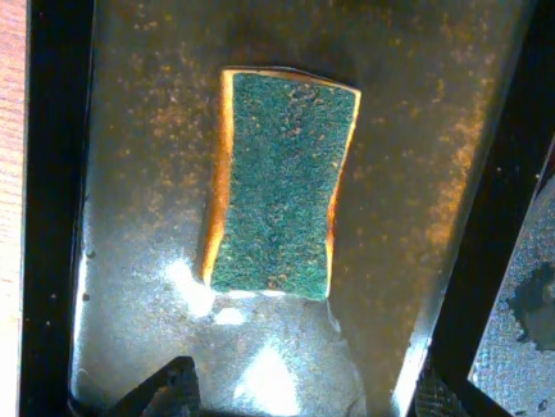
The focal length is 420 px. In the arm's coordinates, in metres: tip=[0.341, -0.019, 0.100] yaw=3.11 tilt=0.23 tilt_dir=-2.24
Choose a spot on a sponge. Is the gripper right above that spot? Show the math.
Sponge: pixel (289, 109)
Where the gripper would land: (279, 262)
Error right in the picture ≈ 0.004 m
Error up in the picture ≈ 0.060 m
Picture right, in the arm's axes = (cos(yaw), sin(yaw)) = (cos(3.11), sin(3.11)) = (-1.000, 0.032)
Picture up, in the arm's axes = (-sin(yaw), cos(yaw)) = (-0.032, -1.000)
Move = error right × picture right + error up × picture up = 0.004 × (-1.000, 0.032) + 0.060 × (-0.032, -1.000) = (-0.006, -0.060) m
Target = tip + move = (0.341, -0.019) + (-0.006, -0.060) = (0.335, -0.079) m
Distance to move = √((-0.006)² + (-0.060)²) = 0.060 m
Lined up (within 0.02 m)? 0.060 ≥ 0.02, so no
